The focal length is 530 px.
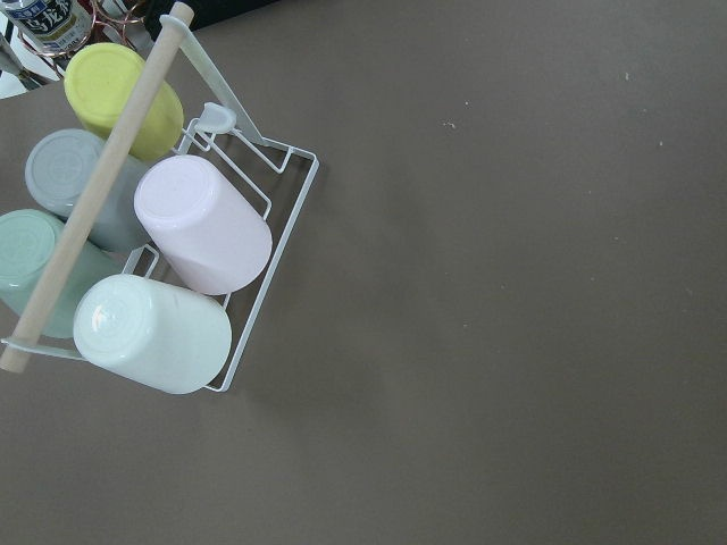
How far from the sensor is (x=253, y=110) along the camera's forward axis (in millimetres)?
519

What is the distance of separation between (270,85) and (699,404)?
47.2 cm

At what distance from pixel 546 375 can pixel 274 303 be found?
0.787 feet

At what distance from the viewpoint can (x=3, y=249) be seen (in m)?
0.33

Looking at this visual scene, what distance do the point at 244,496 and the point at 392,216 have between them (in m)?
0.27

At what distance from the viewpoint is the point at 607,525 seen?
40.3 centimetres

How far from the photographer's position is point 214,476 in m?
0.44

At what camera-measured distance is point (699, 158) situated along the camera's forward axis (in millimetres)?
459

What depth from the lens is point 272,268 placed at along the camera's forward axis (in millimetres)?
476

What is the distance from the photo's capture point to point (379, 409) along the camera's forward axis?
0.44 meters

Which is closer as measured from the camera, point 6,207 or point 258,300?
point 258,300

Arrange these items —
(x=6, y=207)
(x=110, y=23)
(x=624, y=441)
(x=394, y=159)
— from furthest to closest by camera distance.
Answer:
(x=110, y=23) > (x=6, y=207) > (x=394, y=159) > (x=624, y=441)

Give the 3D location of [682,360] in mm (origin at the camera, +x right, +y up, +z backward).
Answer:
(256, -68, -424)

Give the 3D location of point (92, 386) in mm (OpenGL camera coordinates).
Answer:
(-244, -100, -474)

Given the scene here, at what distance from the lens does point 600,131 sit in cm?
47.5

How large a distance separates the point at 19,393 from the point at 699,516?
1.899ft

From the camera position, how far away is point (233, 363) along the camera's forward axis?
1.507ft

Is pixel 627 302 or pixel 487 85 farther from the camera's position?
pixel 487 85

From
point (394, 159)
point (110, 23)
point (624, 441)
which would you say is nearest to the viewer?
point (624, 441)

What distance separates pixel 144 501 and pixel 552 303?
15.06 inches

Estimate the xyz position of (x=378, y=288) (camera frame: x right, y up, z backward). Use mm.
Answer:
(13, -12, -465)

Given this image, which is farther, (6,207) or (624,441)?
(6,207)

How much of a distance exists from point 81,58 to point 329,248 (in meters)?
0.24
